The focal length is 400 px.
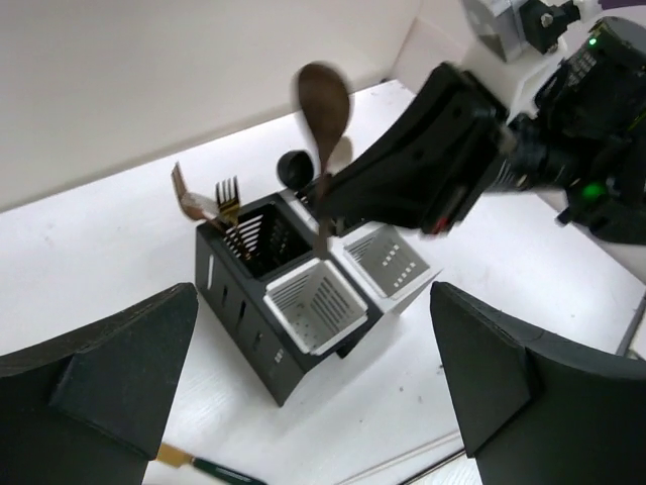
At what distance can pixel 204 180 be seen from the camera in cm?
61.0

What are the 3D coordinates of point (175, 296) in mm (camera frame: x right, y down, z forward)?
(-49, 16, 128)

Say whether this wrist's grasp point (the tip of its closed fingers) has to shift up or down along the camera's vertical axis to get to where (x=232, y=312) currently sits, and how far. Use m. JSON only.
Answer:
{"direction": "down", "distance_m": 0.055}

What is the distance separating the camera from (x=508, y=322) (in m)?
0.099

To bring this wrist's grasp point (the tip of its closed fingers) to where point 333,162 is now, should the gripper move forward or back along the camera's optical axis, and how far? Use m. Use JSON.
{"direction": "forward", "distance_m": 0.125}

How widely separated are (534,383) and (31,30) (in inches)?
19.80

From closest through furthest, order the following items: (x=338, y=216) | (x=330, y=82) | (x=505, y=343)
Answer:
(x=505, y=343)
(x=330, y=82)
(x=338, y=216)

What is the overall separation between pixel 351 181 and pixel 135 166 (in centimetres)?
45.5

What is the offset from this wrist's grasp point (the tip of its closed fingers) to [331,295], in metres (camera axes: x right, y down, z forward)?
(0.012, 0.036, 0.289)

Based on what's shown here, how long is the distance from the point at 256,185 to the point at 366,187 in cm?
39.2

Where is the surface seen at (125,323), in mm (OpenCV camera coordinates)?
(-51, 19, 101)

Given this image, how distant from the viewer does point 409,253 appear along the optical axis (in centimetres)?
47.4

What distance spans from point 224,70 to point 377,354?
46.4 cm

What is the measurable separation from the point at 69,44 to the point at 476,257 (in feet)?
2.083

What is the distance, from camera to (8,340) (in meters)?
0.415

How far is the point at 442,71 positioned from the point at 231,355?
0.375 m

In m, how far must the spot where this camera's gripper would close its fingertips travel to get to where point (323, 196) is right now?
0.138

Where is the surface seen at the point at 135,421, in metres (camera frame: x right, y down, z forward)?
(-0.049, 0.045, 0.102)

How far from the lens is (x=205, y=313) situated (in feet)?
1.609

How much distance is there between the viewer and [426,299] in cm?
59.6

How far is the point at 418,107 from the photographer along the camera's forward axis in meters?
0.259

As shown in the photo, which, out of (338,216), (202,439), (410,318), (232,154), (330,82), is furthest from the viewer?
(232,154)

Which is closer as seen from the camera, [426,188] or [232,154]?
[426,188]

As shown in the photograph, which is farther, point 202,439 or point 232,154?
point 232,154

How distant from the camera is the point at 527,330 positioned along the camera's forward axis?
0.307ft

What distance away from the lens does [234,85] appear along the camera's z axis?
0.620 meters

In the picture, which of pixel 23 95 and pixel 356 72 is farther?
pixel 356 72
